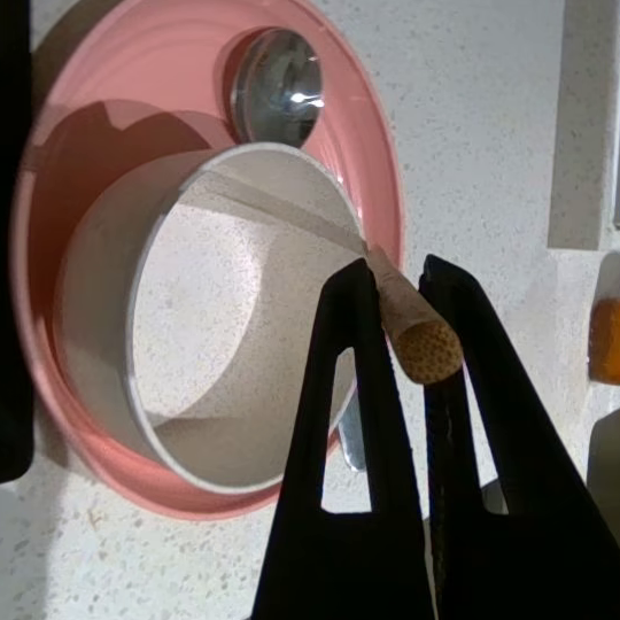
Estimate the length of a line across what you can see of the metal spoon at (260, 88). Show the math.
True size ≈ 3.9 cm
Opposite edges: (225, 88), (322, 88)
Size in the image = 322 - 225 = 97 px
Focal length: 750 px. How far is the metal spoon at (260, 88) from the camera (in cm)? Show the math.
Depth = focal length · true size / size in the image = 750 · 3.9 / 97 = 30.2 cm
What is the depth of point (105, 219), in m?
0.23
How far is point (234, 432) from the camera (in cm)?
28.1
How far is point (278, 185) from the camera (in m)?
0.28
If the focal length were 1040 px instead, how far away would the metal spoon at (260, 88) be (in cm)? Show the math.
Depth = focal length · true size / size in the image = 1040 · 3.9 / 97 = 41.8 cm
